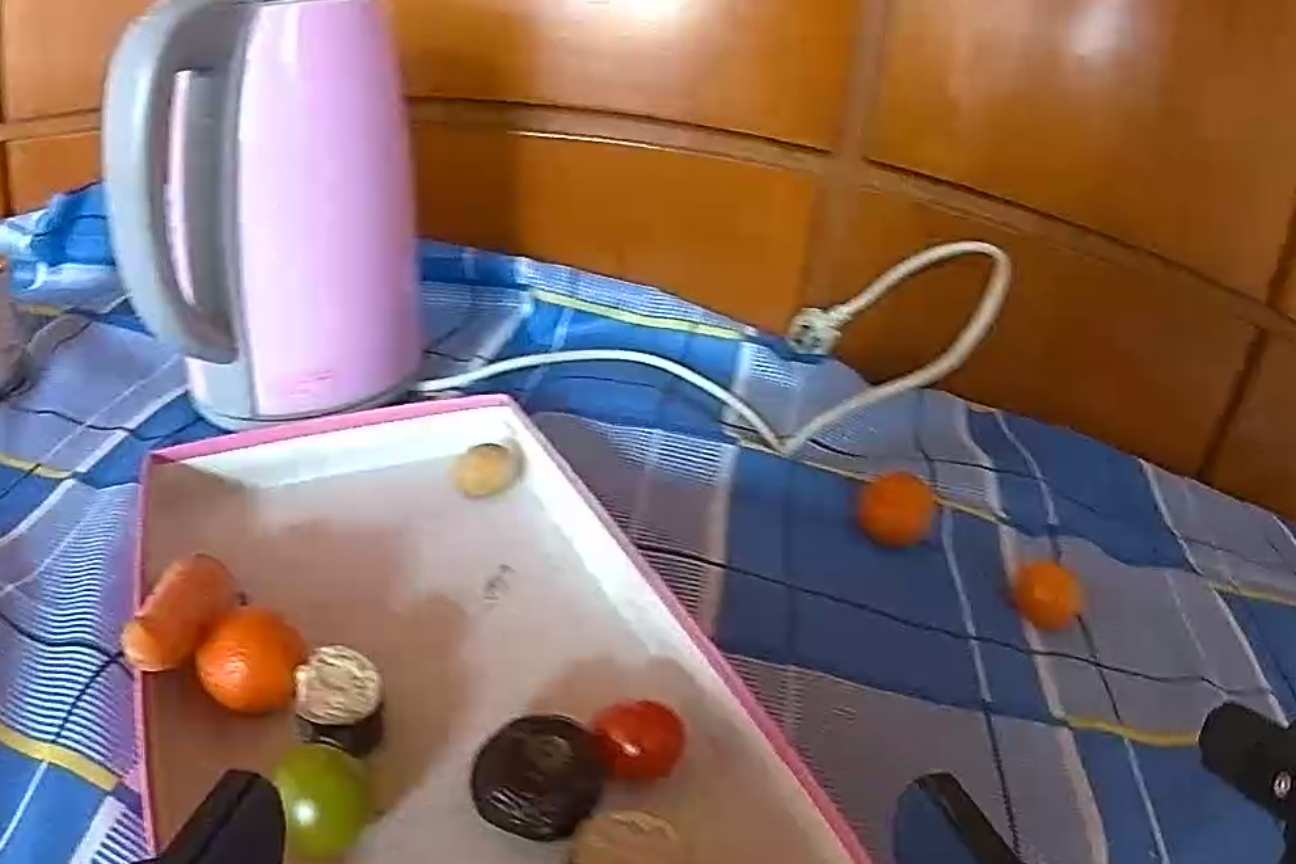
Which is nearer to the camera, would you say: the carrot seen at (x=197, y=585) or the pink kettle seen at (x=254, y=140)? carrot
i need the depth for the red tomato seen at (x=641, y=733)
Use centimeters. 24.9
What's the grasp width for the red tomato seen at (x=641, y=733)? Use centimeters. 2.7
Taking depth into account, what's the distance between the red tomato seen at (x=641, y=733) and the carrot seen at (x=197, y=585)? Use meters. 0.164
